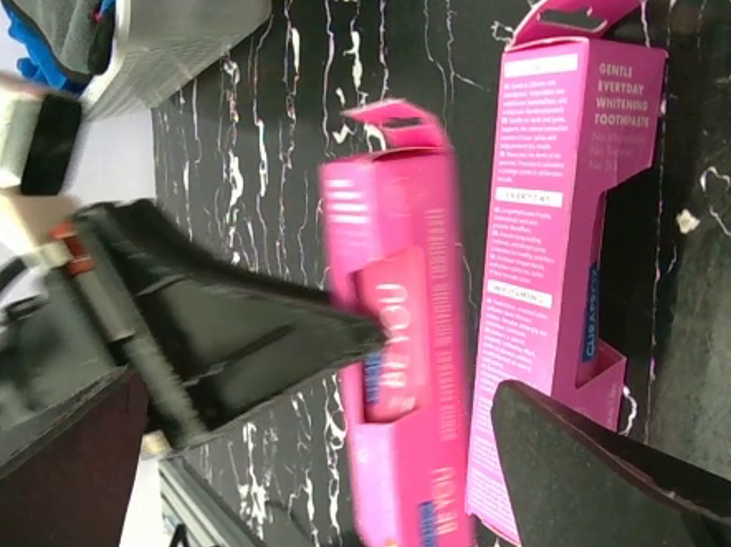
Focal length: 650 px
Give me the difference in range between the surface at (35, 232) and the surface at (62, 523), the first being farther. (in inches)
5.1
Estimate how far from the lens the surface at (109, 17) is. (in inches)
13.5
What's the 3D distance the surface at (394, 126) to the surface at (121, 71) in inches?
8.9
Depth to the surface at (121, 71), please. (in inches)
15.1
